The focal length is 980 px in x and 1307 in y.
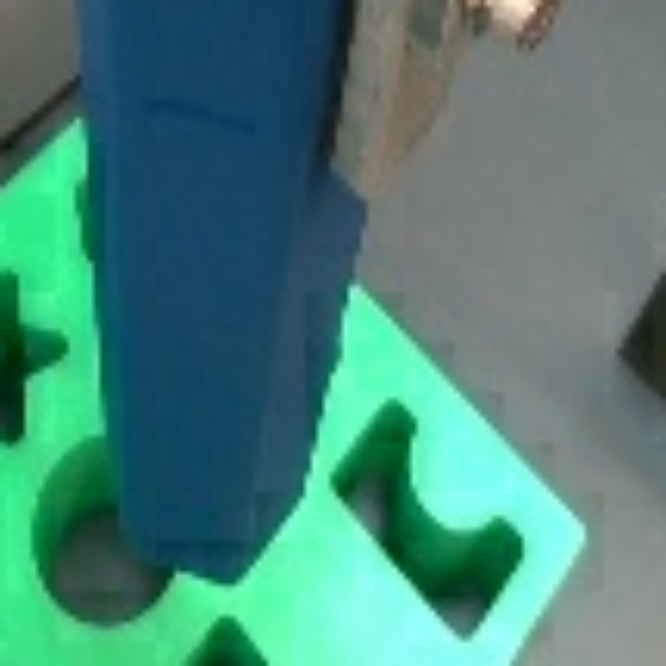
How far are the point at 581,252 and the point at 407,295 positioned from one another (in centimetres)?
8.8

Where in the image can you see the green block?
(133, 613)

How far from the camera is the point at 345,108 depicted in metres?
0.14

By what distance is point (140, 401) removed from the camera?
0.611ft

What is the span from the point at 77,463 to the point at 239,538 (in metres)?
0.17

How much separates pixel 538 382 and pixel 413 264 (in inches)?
2.66

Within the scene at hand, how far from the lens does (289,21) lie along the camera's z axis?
12.6cm

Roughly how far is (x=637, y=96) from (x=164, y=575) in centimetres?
31.1

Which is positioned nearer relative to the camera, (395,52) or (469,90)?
(395,52)

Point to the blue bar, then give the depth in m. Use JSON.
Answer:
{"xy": [208, 115], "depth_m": 0.139}

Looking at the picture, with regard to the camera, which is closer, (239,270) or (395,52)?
(395,52)

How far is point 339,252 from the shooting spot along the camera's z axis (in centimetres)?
17.7

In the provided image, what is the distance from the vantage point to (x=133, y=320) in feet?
0.56

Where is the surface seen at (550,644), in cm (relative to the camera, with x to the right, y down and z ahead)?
(8.3, 9.0, 40.8)

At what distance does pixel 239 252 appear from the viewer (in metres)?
0.16

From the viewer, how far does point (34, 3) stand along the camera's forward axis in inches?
17.73

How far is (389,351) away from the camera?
38.8cm

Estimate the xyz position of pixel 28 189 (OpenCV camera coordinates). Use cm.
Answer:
(-12.7, -4.5, 39.4)
